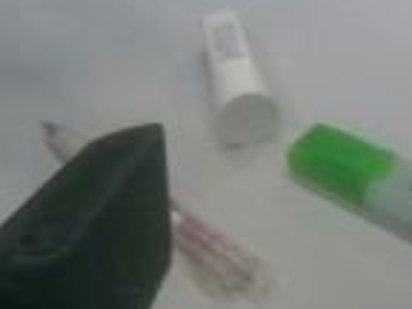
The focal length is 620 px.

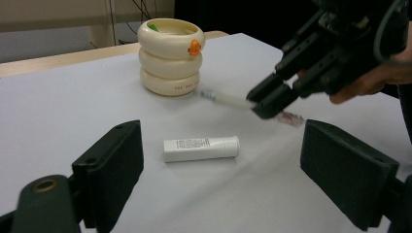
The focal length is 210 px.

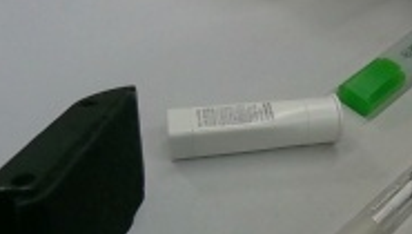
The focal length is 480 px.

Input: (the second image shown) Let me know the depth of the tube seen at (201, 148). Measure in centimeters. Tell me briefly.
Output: Roughly 24.0 cm.
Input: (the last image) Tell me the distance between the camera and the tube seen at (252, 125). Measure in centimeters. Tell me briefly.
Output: Roughly 24.0 cm.
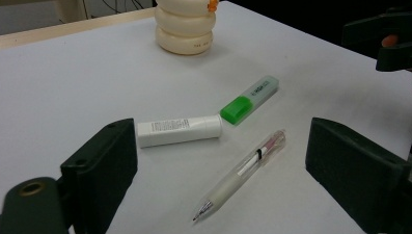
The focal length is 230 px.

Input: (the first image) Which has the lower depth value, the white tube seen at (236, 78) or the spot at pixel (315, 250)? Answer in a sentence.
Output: The spot at pixel (315, 250) sits closer.
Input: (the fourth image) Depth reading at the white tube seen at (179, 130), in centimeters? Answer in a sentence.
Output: It's about 23.0 cm away.
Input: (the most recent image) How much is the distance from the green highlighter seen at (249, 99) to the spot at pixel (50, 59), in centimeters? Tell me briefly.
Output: roughly 29.4 cm
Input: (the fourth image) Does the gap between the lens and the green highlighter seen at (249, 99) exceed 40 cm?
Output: no
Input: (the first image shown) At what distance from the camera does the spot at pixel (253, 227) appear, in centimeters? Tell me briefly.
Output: Somewhere near 23.5 cm.
